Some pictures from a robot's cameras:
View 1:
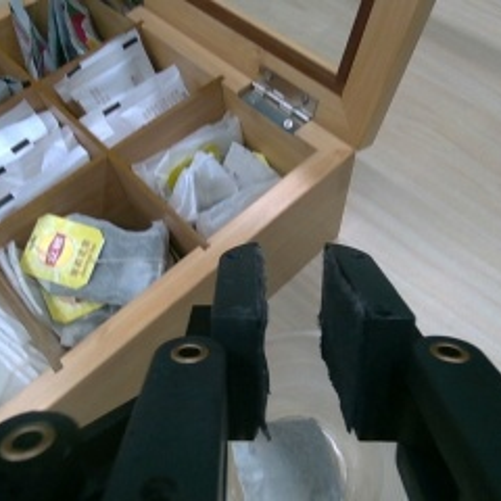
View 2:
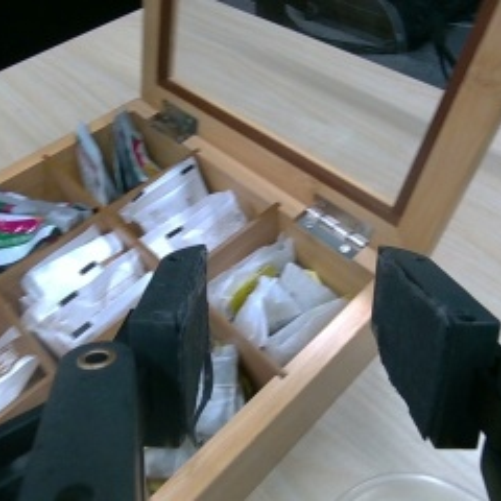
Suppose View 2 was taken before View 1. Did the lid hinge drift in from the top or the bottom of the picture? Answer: the bottom
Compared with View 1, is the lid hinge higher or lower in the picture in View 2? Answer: lower
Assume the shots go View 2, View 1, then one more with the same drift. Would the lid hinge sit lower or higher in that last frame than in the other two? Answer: higher
